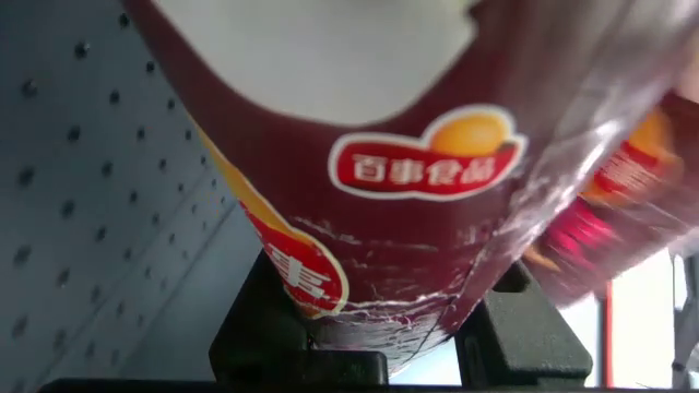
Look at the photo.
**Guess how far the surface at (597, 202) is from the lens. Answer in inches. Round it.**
5

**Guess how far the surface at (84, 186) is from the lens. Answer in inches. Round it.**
7

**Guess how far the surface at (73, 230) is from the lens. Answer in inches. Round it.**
7

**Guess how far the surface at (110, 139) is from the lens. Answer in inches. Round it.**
7

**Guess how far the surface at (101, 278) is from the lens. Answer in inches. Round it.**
7

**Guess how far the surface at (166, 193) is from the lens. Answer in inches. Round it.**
9

